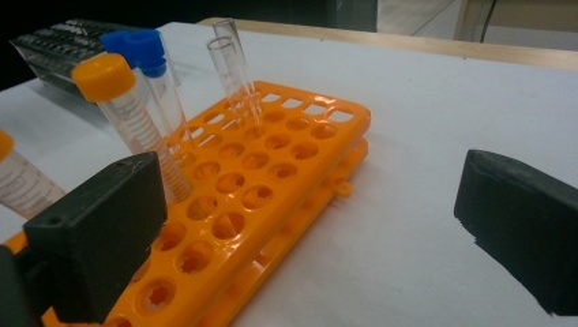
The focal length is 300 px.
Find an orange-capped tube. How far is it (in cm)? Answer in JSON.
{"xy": [30, 192], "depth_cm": 10.9}
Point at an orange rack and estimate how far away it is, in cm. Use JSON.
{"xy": [267, 177], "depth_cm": 17.6}
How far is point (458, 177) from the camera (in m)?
0.22
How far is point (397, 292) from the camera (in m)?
0.16
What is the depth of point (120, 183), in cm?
6.7
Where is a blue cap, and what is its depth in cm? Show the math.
Location: (143, 41)
Endpoints: (135, 59), (162, 45)
Size in pixels = √((162 − 135)² + (59 − 45)²) = 30 px
Actual size ≈ 1.4 cm
Depth = focal length × actual size ÷ size in pixels = 300 × 1.4 ÷ 30 = 14.0 cm
